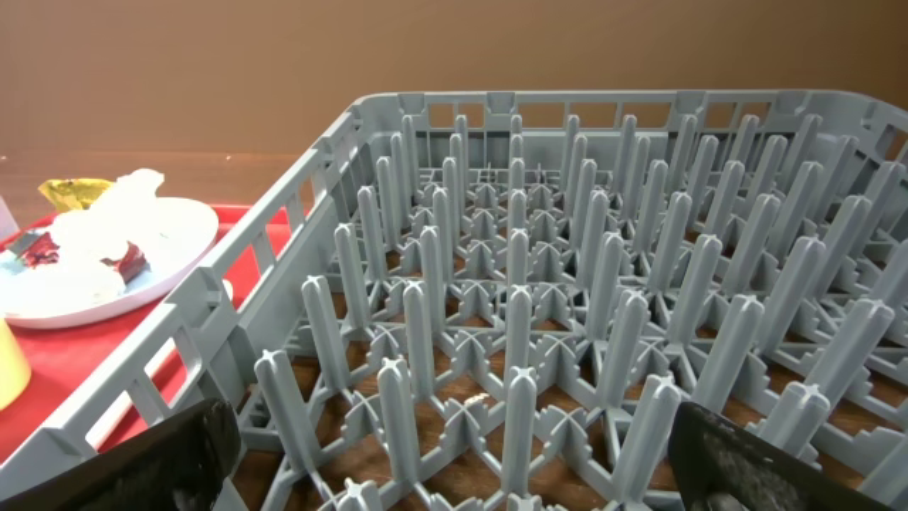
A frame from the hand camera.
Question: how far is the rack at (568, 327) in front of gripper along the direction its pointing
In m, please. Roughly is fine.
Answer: 0.19m

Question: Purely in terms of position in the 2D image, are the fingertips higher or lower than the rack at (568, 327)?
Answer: lower

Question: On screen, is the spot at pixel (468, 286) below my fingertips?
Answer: no

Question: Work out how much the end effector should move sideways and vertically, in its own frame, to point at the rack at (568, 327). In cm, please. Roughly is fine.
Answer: right: 8cm / down: 10cm

